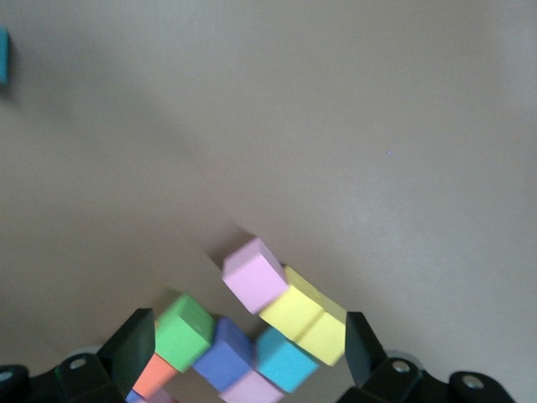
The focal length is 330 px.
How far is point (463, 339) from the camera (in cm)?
51.6
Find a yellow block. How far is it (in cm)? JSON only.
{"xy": [297, 306], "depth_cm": 42.0}
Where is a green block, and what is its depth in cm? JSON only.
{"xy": [185, 329], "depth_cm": 41.8}
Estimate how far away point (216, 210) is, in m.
0.449
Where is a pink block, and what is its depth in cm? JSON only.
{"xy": [254, 274], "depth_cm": 40.2}
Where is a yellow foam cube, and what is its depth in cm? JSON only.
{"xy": [323, 339], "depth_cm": 42.6}
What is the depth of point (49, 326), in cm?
47.1
